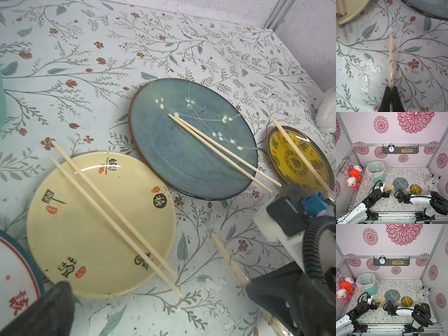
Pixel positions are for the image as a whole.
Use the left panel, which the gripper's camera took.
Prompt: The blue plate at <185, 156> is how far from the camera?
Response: roughly 0.338 m

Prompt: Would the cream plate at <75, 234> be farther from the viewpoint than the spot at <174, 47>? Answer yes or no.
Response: no

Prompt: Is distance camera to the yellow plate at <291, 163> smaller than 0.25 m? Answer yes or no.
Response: no

